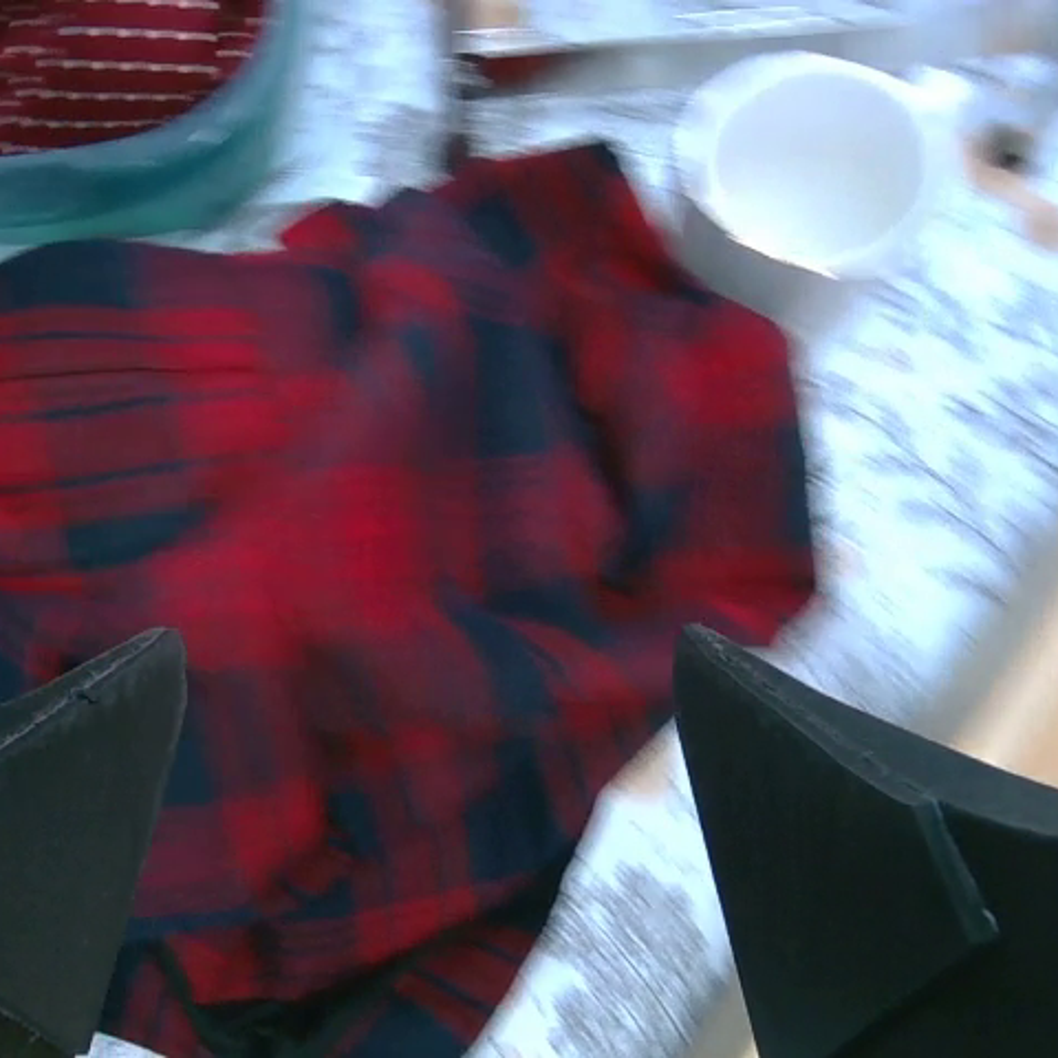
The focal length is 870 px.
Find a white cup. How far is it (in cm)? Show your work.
Pixel: (814, 159)
Endpoints: (731, 296), (862, 66)
Size in the image = √((862 − 731)² + (296 − 66)²) = 265 px
Physical size ≈ 8.5 cm
Depth = focal length × physical size ÷ size in the image = 870 × 8.5 ÷ 265 = 27.9 cm
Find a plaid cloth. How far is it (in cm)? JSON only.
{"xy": [369, 578], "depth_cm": 27.7}
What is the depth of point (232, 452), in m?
0.278
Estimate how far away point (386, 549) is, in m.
0.282
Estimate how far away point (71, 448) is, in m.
0.267
